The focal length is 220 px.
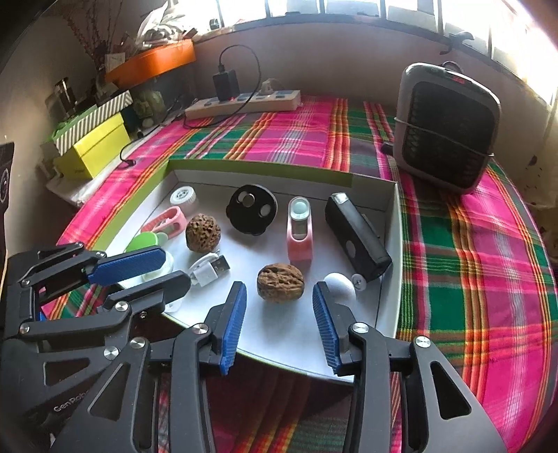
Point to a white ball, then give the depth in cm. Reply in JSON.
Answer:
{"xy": [340, 288], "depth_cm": 12.4}

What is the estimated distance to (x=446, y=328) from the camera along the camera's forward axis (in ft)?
0.354

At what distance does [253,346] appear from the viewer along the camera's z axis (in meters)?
0.123

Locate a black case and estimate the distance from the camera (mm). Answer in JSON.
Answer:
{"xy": [356, 233], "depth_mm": 135}

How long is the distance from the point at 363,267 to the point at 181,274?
113mm

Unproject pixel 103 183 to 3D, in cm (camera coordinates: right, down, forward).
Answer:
(-33.2, -9.7, 30.4)

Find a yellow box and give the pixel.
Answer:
(94, 150)

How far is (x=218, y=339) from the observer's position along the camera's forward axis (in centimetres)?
7.3

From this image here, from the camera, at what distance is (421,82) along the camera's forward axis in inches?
5.10

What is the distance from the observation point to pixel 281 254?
0.539 feet

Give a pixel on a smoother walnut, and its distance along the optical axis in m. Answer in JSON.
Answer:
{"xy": [280, 281], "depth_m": 0.126}

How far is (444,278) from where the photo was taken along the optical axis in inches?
5.18

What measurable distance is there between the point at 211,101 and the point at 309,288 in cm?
46.6

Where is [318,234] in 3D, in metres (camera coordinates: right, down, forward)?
(0.033, 0.000, 0.172)

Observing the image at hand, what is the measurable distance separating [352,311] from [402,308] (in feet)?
0.127

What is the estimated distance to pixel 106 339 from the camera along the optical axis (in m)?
0.063

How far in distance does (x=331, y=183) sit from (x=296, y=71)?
425 millimetres

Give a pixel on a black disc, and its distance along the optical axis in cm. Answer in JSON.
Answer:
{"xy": [252, 209], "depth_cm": 17.4}

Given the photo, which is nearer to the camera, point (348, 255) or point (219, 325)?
point (219, 325)

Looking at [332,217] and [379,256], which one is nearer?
[379,256]

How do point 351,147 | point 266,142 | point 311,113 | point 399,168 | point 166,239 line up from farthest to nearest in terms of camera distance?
point 311,113 > point 266,142 > point 351,147 > point 399,168 > point 166,239

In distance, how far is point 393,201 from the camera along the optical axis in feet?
0.493
